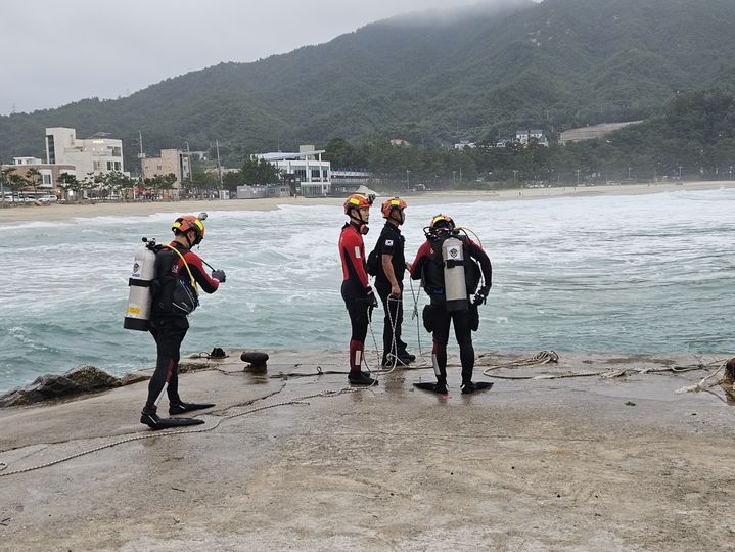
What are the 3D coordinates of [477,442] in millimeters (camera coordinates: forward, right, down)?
(5160, 764, 1150)

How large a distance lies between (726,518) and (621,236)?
2675 cm

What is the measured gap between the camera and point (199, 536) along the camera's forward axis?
361 cm

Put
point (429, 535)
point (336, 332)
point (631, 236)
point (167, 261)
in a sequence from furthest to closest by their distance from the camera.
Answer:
point (631, 236) → point (336, 332) → point (167, 261) → point (429, 535)

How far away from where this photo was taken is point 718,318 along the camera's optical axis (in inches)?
470

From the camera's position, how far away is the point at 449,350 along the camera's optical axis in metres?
10.2

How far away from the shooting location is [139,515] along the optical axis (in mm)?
3924

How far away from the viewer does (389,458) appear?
479cm

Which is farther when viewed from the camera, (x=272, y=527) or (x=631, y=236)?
(x=631, y=236)

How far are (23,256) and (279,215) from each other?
113ft

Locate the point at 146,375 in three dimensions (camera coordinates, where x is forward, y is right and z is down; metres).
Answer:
(8.68, -2.57, 1.16)

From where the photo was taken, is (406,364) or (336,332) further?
(336,332)

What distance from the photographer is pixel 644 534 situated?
3.51 metres

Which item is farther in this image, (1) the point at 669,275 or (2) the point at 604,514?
(1) the point at 669,275

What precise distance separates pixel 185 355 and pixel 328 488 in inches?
257

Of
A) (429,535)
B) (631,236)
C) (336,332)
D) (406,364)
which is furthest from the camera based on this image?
(631,236)

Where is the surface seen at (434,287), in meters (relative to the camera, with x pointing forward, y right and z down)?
(6.65, 0.60, 0.10)

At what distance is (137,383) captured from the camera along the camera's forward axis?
823 cm

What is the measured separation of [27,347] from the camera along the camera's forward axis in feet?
37.5

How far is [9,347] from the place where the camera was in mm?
11430

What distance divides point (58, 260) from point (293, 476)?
22219 mm

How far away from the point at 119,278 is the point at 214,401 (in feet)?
44.2

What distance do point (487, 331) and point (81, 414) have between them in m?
6.81
